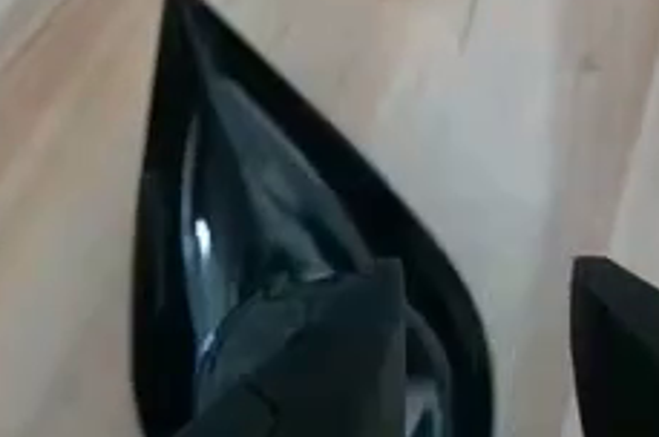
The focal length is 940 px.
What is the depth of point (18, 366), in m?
0.143
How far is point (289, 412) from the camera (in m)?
0.069
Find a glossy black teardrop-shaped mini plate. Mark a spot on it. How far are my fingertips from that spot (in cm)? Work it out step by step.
Where the fingertips would meet: pixel (508, 312), depth ≈ 10.9 cm
Glossy black teardrop-shaped mini plate: pixel (271, 214), depth ≈ 14.0 cm
Ahead = object depth - fingertip depth = 14.0 - 10.9 = 3.1 cm
Right of the fingertips ≈ -3.2 cm
Down from the fingertips ≈ -0.9 cm
Total distance = √(ahead² + right² + down²) = √(3.1² + (-3.2)² + (-0.9)²) = 4.5 cm
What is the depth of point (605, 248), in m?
0.154
